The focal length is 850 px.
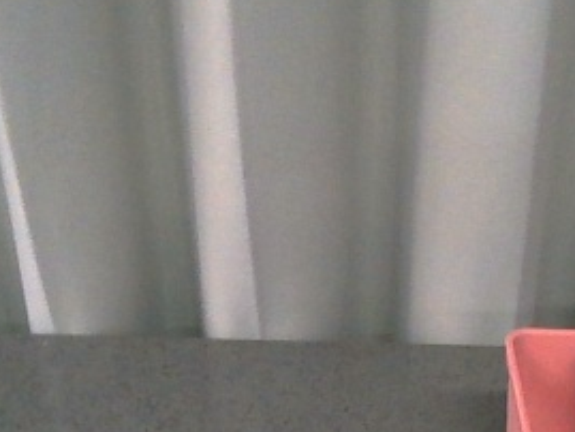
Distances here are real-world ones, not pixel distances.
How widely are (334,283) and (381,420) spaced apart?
0.449 feet

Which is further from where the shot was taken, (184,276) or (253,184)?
(184,276)

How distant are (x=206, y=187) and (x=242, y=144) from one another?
55 millimetres

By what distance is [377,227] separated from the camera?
26.26 inches

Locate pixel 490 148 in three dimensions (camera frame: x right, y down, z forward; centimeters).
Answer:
(14.1, -4.6, 58.8)

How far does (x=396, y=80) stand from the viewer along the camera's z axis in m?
0.611

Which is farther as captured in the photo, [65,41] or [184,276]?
[184,276]

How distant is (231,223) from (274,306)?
7.7 centimetres

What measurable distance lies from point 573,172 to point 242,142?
24.7 centimetres

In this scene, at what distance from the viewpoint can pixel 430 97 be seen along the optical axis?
0.589 m

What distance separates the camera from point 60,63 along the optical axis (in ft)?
1.951

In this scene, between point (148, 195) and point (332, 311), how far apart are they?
0.558 feet

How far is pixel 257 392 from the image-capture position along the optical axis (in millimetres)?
604

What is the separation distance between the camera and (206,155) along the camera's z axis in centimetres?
60.9

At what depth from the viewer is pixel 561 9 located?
547 millimetres

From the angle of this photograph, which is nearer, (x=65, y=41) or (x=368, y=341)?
(x=65, y=41)

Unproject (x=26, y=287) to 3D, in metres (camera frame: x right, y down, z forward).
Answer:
(-0.202, 0.057, 0.678)

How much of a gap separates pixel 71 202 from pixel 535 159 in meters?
0.336

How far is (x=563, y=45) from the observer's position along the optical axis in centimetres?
56.4

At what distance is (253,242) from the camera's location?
0.622 m

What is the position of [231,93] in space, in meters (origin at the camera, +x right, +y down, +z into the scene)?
(-0.035, -0.079, 0.569)
